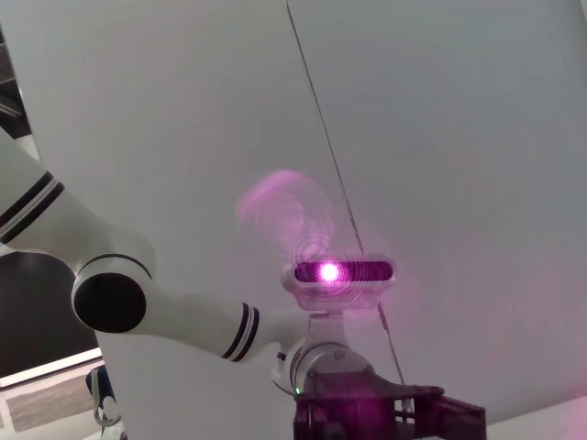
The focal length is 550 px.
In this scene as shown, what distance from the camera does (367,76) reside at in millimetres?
782

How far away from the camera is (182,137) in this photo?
2.599ft

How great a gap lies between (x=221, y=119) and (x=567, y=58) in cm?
48.4

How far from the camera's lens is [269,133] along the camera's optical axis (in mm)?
789

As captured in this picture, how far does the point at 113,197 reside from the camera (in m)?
0.789

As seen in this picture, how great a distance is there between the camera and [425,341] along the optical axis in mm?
796

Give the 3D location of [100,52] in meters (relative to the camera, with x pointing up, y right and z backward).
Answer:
(0.239, -0.282, -0.792)

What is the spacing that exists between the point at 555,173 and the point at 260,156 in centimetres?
41.4

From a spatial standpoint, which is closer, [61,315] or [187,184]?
[187,184]

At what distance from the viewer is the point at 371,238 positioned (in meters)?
0.793

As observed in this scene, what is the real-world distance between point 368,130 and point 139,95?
0.327 meters

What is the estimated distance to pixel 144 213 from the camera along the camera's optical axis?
789 mm

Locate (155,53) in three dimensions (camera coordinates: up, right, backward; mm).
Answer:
(238, -204, -792)

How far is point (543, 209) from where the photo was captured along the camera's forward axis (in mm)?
790

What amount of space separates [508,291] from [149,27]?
2.074 ft

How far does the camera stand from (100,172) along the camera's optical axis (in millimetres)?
789

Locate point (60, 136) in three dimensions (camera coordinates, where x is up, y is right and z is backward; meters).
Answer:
(0.120, -0.336, -0.789)

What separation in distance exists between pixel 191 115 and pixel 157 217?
0.154 metres

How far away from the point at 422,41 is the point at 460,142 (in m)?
0.150

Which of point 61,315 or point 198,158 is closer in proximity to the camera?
point 198,158

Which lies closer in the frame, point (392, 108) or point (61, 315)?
point (392, 108)
